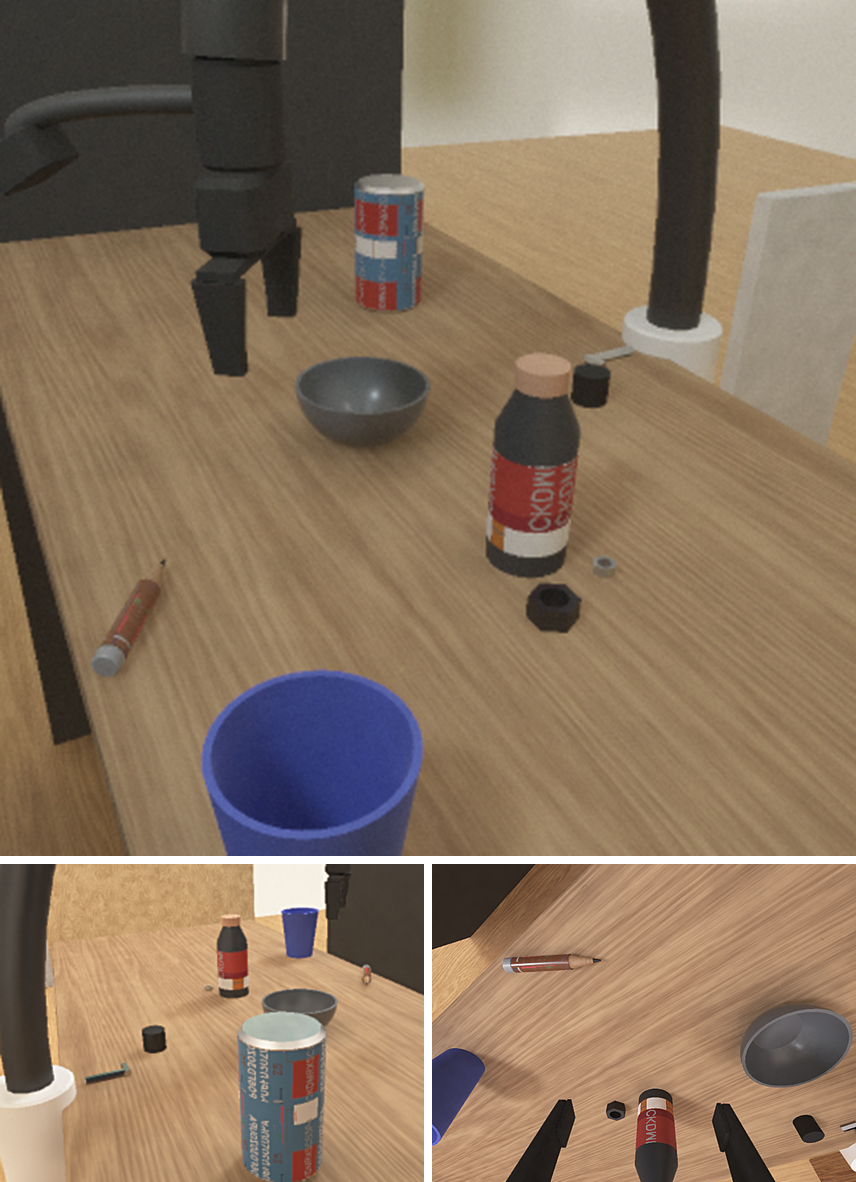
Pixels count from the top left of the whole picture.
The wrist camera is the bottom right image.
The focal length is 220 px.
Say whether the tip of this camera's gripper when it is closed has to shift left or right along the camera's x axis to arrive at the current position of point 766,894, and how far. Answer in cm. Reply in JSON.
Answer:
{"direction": "right", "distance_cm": 9.9}

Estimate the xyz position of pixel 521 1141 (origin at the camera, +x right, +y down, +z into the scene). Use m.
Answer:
(-0.218, 0.211, 0.397)

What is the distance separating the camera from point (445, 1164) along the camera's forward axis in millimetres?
455

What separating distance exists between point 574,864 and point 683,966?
2.747 ft

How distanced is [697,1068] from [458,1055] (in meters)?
0.30

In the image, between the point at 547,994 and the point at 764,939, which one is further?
the point at 547,994

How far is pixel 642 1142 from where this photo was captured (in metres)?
0.25

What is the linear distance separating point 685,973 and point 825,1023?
0.15 meters

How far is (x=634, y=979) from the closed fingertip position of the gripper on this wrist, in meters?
0.13

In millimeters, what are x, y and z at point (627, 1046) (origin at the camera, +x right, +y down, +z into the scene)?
(-21, 28, 270)

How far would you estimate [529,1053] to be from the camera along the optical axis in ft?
0.93

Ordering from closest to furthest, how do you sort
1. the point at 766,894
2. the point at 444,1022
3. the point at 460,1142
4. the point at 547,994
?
the point at 766,894 → the point at 547,994 → the point at 444,1022 → the point at 460,1142

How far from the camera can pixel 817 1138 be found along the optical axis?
317 millimetres

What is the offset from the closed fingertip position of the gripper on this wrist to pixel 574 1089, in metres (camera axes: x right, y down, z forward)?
(-0.098, 0.044, 0.188)

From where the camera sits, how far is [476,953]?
0.99m

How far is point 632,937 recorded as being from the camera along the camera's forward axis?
0.661 feet

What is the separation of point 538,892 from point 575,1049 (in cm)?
85.3

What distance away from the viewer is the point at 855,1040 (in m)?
0.25

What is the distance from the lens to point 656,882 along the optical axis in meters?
0.18

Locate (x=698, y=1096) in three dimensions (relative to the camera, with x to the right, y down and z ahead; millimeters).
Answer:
(78, 105, 316)

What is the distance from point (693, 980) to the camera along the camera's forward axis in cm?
22.1

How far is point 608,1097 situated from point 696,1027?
0.549 ft

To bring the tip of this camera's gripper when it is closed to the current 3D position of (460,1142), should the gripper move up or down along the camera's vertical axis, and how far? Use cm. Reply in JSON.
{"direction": "down", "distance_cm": 16.8}

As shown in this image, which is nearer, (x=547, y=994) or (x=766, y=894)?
(x=766, y=894)

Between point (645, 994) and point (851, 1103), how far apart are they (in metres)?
0.33

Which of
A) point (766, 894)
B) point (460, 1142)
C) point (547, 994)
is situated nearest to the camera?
point (766, 894)

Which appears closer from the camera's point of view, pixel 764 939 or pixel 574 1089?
pixel 764 939
